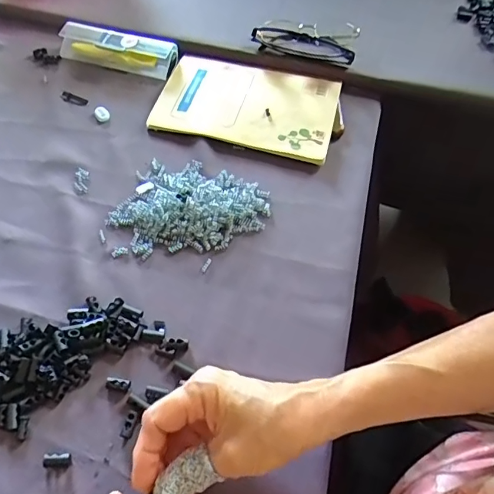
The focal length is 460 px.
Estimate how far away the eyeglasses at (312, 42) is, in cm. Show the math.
Edges: (252, 30), (355, 53)
True size ≈ 13.4 cm
Size in the image = √((355 − 252)² + (53 − 30)²) = 106 px
Depth = focal length × true size ÷ size in the image = 460 × 13.4 ÷ 106 = 58.2 cm
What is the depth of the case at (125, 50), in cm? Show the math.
Edges: (58, 36), (177, 61)
True size ≈ 15.8 cm
Size in the image = √((177 − 58)² + (61 − 36)²) = 122 px
Depth = focal length × true size ÷ size in the image = 460 × 15.8 ÷ 122 = 59.6 cm
